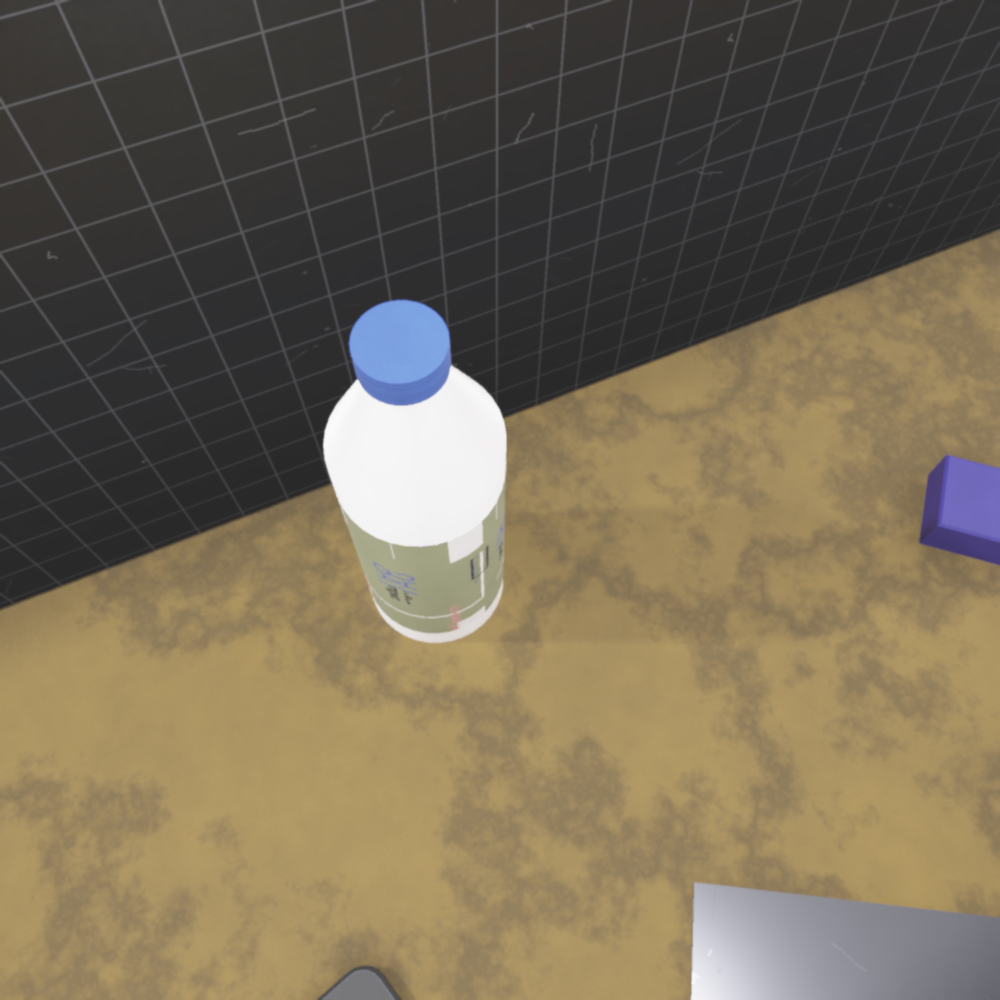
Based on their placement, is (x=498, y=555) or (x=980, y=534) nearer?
(x=498, y=555)

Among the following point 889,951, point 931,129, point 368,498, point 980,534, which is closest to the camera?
point 368,498

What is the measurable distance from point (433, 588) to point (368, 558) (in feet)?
0.10

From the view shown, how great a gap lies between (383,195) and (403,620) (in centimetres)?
22.2

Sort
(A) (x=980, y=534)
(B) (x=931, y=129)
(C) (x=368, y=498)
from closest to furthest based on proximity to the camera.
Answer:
(C) (x=368, y=498), (A) (x=980, y=534), (B) (x=931, y=129)

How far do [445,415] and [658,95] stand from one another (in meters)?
0.30

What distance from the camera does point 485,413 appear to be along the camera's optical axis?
33.3cm

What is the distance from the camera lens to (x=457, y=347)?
0.65 m

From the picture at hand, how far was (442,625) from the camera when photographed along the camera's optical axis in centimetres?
43.7

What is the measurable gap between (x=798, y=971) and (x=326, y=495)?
1.009ft

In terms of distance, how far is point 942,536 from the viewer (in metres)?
0.47

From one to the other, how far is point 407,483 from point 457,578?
0.08 m

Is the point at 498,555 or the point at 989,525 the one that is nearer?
the point at 498,555

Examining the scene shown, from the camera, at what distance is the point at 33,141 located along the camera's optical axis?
0.39m

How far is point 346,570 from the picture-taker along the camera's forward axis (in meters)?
0.48

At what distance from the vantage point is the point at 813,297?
31.80 inches

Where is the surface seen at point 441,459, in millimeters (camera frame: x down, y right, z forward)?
(-13, -19, 317)

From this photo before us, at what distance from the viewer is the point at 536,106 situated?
1.599 ft

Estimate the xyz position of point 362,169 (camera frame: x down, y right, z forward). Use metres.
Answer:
(-0.164, -0.068, 0.475)

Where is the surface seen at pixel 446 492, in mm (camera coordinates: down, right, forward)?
(-3, -18, 326)

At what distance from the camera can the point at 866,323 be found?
54.1cm

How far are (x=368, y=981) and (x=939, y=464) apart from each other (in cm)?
36.3

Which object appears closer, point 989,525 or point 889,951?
point 889,951
